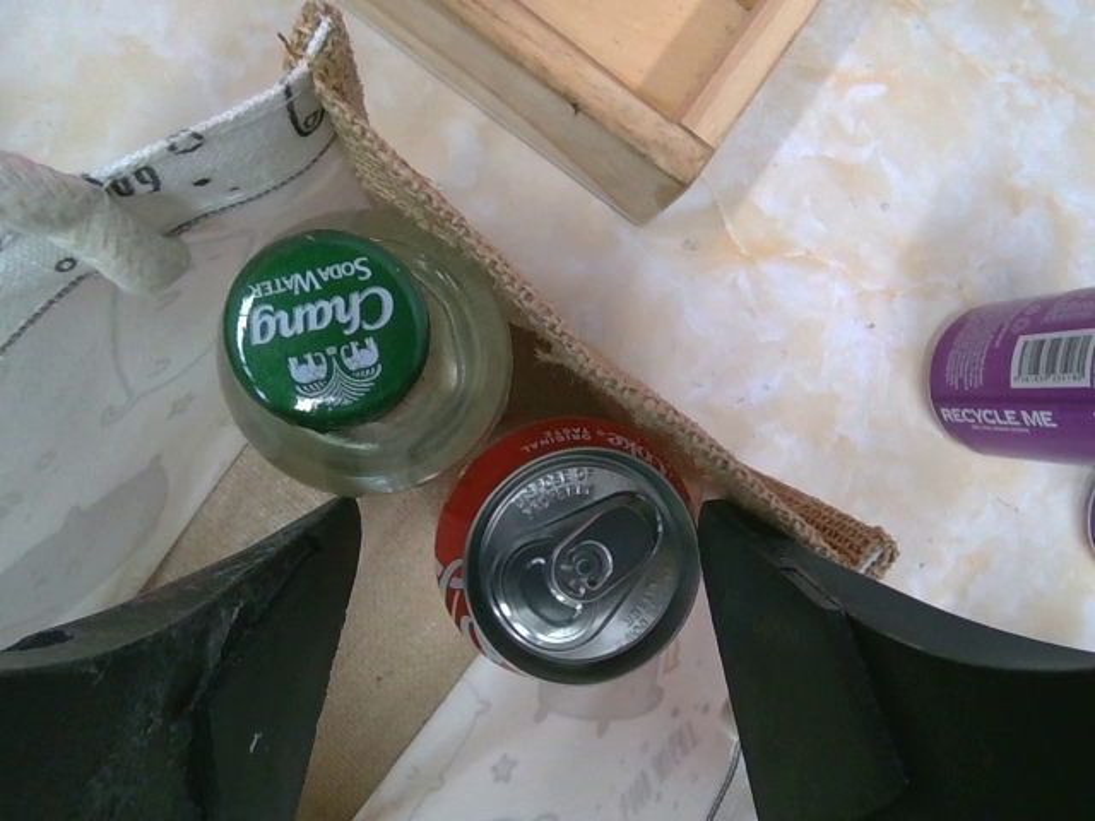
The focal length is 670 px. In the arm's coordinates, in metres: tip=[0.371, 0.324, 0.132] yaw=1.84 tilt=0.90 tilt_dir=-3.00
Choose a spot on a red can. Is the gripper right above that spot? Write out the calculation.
Red can: pixel (580, 573)
Where the gripper would land: (530, 506)
Offset right in the image ≈ 0.011 m
Offset up in the image ≈ -0.014 m
Image right, in the arm's axes = (cos(yaw), sin(yaw)) = (cos(1.84), sin(1.84)) = (-0.266, 0.964)
Image up, in the arm's axes = (-sin(yaw), cos(yaw)) = (-0.964, -0.266)
Move = offset right * image right + offset up * image up = 0.011 * (-0.266, 0.964) + (-0.014) * (-0.964, -0.266) = (0.011, 0.014) m
New position = tip + move = (0.371, 0.324) + (0.011, 0.014) = (0.382, 0.338) m
Distance to move = sqrt(0.011^2 + 0.014^2) = 0.018 m
Lined up (within 0.02 m)? 0.018 < 0.02, so yes
